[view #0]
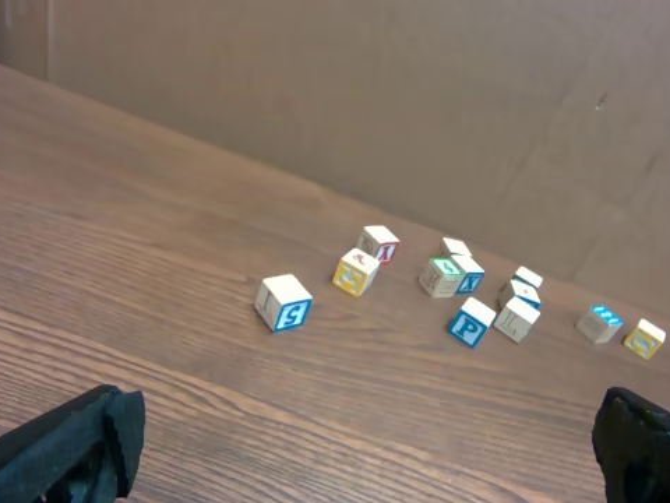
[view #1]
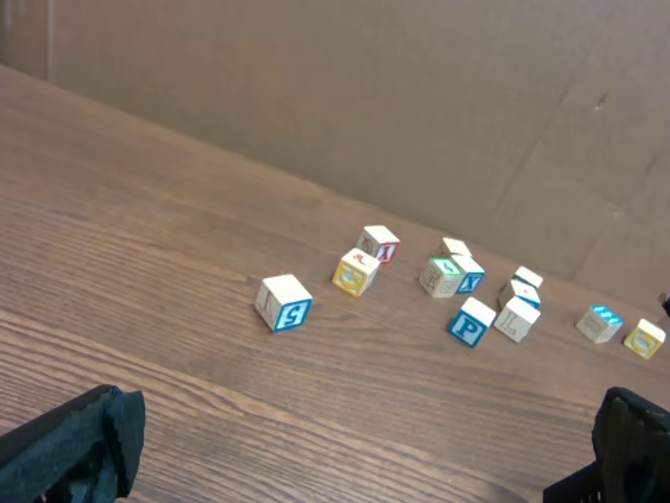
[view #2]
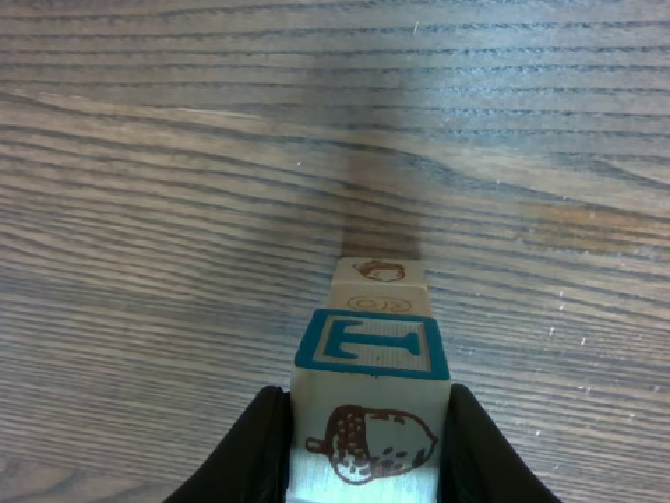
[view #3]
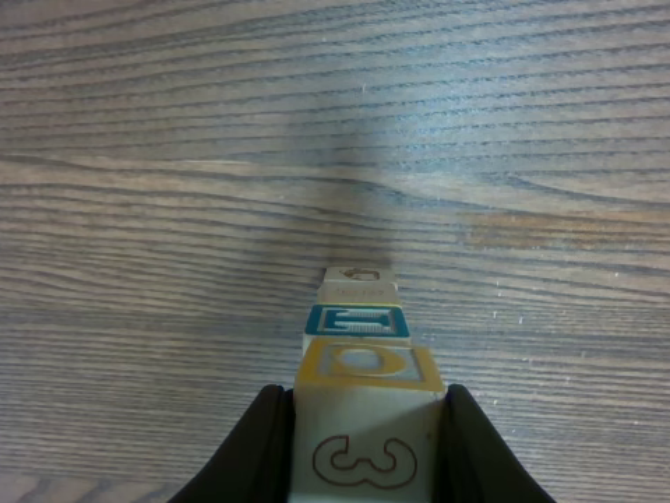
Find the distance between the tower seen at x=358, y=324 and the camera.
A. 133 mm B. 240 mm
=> A
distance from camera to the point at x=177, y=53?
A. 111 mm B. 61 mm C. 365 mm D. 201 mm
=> D
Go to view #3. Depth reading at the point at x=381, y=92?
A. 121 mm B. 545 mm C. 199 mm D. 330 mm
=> C
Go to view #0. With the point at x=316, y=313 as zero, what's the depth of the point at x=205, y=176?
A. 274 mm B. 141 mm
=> B
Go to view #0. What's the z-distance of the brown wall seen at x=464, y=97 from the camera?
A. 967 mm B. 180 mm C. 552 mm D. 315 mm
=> C
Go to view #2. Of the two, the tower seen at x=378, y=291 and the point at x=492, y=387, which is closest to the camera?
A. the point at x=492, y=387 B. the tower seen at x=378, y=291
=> B
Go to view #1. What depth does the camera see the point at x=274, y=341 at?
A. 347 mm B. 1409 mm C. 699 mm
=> A
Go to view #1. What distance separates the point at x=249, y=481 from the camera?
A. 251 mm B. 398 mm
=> A
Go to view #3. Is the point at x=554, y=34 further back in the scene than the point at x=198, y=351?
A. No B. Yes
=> A
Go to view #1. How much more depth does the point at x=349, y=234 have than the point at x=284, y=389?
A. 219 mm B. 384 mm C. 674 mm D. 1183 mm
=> A
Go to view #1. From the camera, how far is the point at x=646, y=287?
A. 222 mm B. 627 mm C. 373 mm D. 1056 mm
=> B
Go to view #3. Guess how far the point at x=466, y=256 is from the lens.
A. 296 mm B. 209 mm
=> B
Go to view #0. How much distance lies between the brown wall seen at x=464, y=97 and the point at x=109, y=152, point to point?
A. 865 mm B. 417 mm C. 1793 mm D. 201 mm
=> B
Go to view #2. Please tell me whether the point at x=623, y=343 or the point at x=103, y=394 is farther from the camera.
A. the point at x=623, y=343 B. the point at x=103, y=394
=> B
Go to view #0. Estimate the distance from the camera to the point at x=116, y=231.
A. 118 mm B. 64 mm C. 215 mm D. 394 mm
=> D
